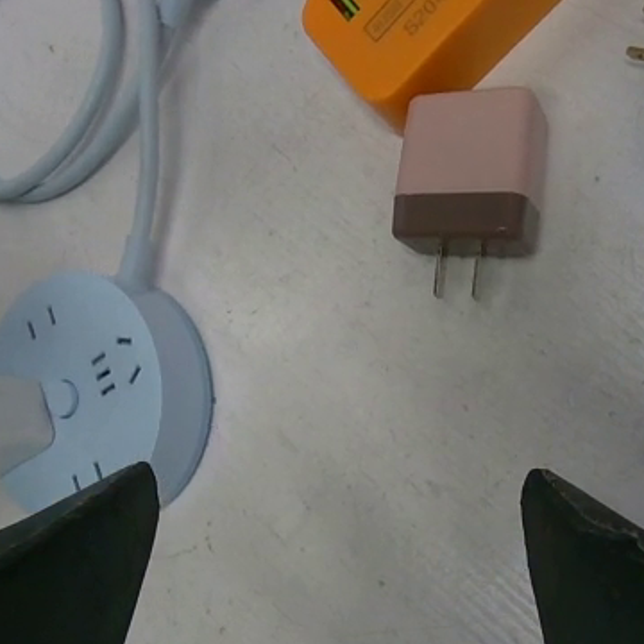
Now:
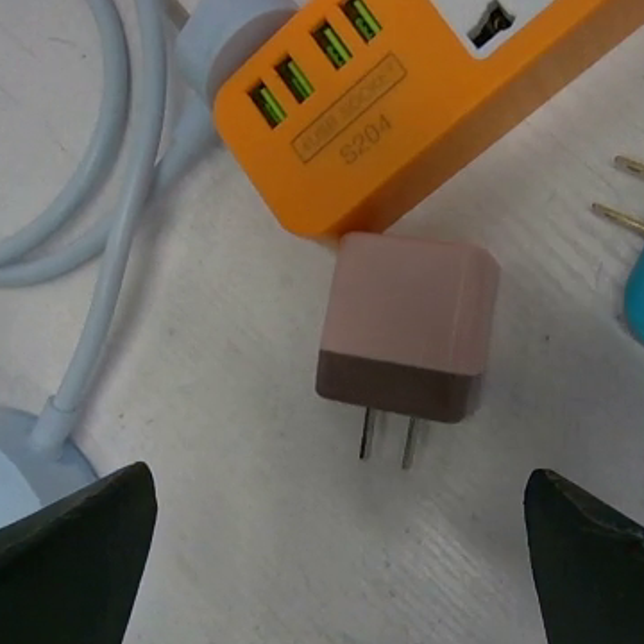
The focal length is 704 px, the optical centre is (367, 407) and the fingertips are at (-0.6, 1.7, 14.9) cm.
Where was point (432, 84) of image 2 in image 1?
out of view
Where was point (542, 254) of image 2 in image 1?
[589, 105]
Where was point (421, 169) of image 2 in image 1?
[473, 33]
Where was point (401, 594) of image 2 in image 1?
[480, 435]
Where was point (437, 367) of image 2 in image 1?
[494, 190]
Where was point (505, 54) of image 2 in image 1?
out of view
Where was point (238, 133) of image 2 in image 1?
[322, 31]
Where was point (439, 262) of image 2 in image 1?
[491, 105]
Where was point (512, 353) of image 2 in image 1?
[567, 196]
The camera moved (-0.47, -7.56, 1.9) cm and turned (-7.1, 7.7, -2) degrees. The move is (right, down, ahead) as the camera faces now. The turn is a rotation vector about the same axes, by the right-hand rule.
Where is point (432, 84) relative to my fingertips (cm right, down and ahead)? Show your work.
In image 1: out of view, so can't triangulate
Depth by eye ≈ 16.6 cm
Right of the camera = (x - centre x) * depth / focal length = (432 - 367) * 16.6 / 704 = 1.5 cm
Down from the camera = (y - centre y) * depth / focal length = (84 - 407) * 16.6 / 704 = -7.6 cm
From the fingertips = (right, down, depth) - fingertips = (1.5, -7.6, 16.6) - (-0.6, 1.7, 14.9) = (2.1, -9.3, 1.7) cm
Between the fingers? no
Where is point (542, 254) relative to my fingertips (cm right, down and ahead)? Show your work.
In image 1: (589, 105)
Lens distortion: small
Corrected for the turn = (589, 105) rotated by (7.1, -7.7, 2) degrees = (511, 15)
Parallax in y = 15 - 254 = -239 px
Pixels from centre = 15 - 407 = -392 px
Depth = (focal length * move down - pixels from centre * move ahead) / parallax = (704 * (-7.56) - (-392) * 1.9) / (-239) = (-5322.24 - (-744.8)) / (-239) = -4577.44 / (-239) = 19.2 cm
Right of the camera = (x - centre x) * depth / focal length = (542 - 367) * 19.2 / 704 = 4.8 cm
Down from the camera = (y - centre y) * depth / focal length = (254 - 407) * 19.2 / 704 = -4.2 cm
From the fingertips = (right, down, depth) - fingertips = (4.8, -4.2, 19.2) - (-0.6, 1.7, 14.9) = (5.4, -5.9, 4.3) cm
Between the fingers? no
